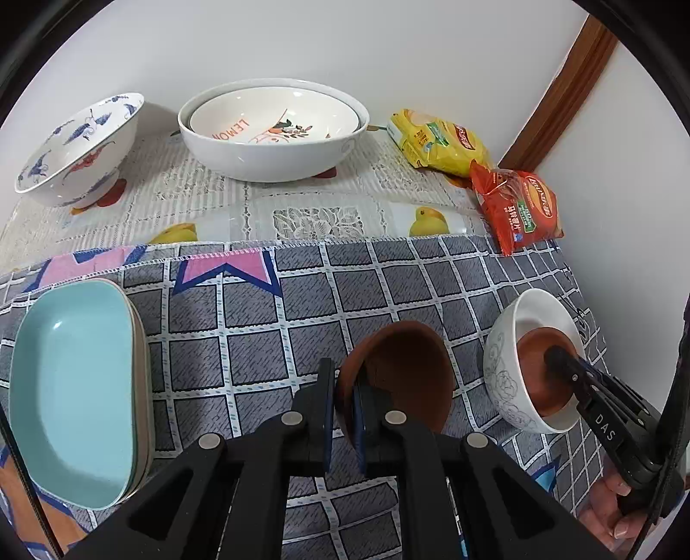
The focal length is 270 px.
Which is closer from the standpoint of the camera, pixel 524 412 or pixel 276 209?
pixel 524 412

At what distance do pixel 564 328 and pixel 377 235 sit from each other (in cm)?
20.4

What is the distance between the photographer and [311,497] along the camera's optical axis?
12.2 centimetres

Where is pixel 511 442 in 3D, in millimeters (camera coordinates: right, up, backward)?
(150, -125, -172)

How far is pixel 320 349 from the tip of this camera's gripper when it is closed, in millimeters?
47

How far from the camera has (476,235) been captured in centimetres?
27.1

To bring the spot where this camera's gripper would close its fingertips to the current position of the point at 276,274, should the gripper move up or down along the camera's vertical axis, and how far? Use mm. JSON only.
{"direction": "up", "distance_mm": 54}

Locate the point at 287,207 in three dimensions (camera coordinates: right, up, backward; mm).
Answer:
(-46, 81, -220)

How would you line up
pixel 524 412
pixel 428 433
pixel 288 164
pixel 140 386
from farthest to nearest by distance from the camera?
pixel 288 164, pixel 524 412, pixel 140 386, pixel 428 433

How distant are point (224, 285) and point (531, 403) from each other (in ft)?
0.739

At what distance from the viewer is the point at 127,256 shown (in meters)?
0.158

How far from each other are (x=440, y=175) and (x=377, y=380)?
314mm

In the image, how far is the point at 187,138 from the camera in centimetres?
16.5

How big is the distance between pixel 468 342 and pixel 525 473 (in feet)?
0.561

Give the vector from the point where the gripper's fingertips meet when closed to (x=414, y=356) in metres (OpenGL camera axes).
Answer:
(0.039, 0.005, -0.004)

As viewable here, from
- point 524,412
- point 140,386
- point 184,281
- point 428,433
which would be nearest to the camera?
point 428,433

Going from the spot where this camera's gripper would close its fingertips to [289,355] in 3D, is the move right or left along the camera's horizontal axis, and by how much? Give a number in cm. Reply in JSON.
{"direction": "left", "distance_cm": 3.3}

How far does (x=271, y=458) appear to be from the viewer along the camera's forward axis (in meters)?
0.060

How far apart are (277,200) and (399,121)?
0.757 feet

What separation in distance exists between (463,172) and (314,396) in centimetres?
35.9

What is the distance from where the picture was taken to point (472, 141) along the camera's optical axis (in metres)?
0.322

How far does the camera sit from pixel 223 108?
228 mm

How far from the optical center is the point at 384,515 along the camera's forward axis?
0.130 m

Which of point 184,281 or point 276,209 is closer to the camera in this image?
point 184,281

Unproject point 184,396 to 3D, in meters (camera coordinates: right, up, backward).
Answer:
(-0.099, -0.061, -0.139)

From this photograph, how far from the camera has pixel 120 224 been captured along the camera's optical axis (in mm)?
179

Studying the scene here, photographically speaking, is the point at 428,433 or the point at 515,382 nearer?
the point at 428,433
